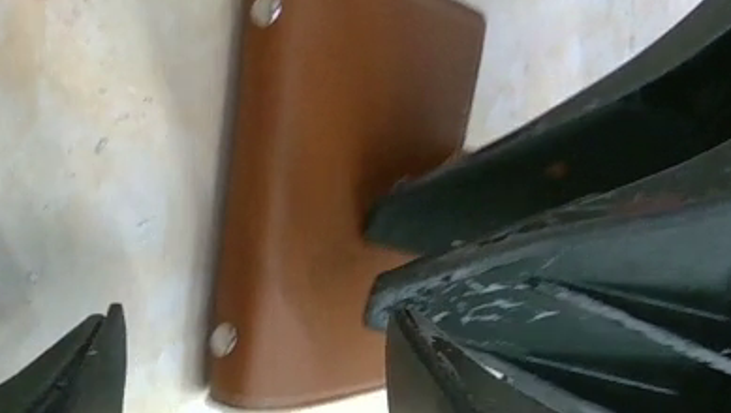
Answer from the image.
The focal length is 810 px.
Between the surface at 2,104 and the surface at 530,229, the one more in the foreground is the surface at 2,104.
The surface at 247,89 sits 17.9 centimeters from the camera.
As far as I can tell, the surface at 168,169 is 17.0 centimeters from the camera.
The picture puts the surface at 164,378 at a depth of 17.7 centimeters.
The surface at 247,89 and the surface at 164,378 sit about 6.7 centimeters from each other.
The surface at 106,216 is at a depth of 15.9 centimeters.
The distance from the camera to the surface at 538,368 is 17.7 centimeters.
